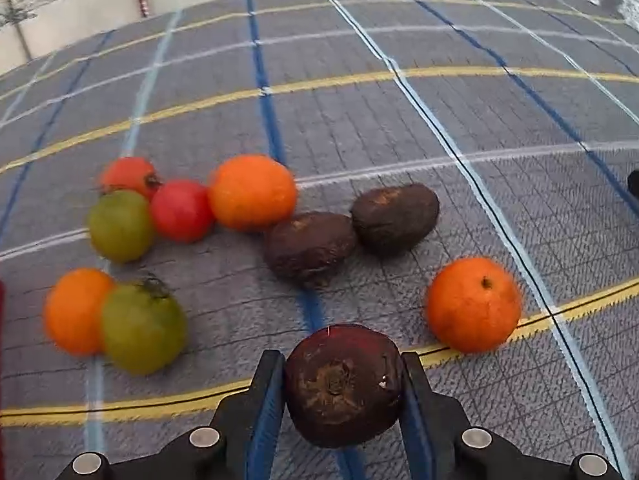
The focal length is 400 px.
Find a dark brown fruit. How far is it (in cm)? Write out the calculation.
Location: (344, 373)
Edge pixels: (285, 398), (403, 371)
Apparent size = √((403 - 285)² + (398 - 371)²) = 121 px
Actual size ≈ 3.2 cm
Depth = focal length × actual size / apparent size = 400 × 3.2 / 121 = 10.6 cm
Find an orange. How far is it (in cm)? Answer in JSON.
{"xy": [474, 303], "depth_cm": 13.6}
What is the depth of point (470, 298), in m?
0.137
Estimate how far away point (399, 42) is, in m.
0.333
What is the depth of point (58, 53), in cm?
42.6
